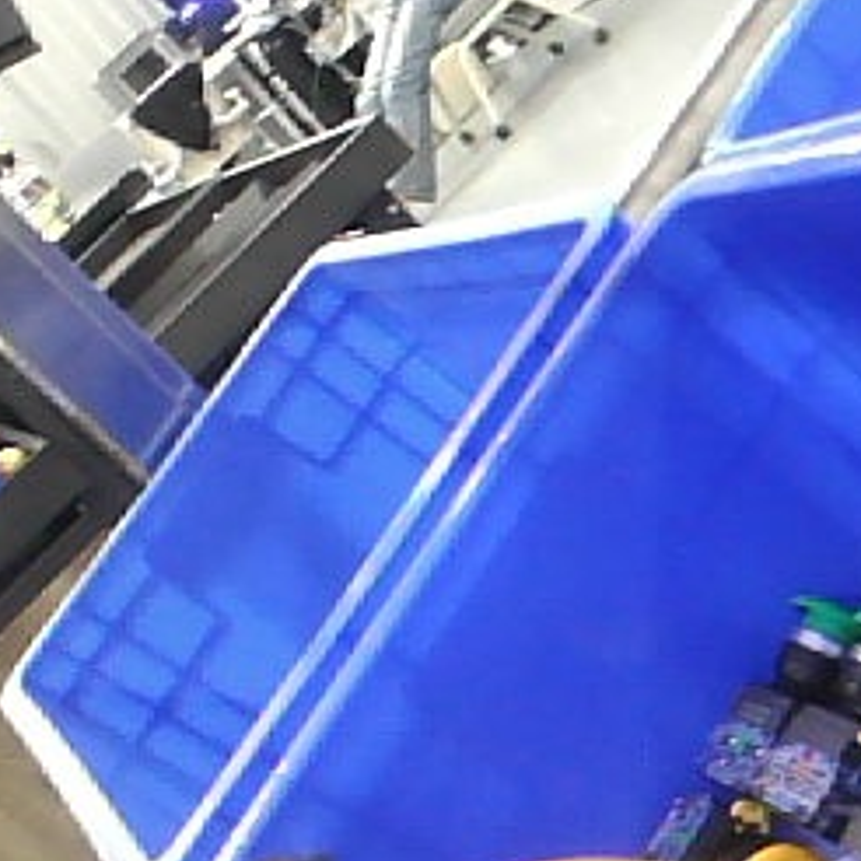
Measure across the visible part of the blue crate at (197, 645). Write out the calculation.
Actual size ≈ 31.9 cm
Edge pixels: (82, 822), (466, 229)
Size in pixels = √((466 − 82)² + (822 − 229)²) = 706 px
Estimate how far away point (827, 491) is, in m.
0.655
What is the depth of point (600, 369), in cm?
61.2
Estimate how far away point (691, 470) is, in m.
0.630
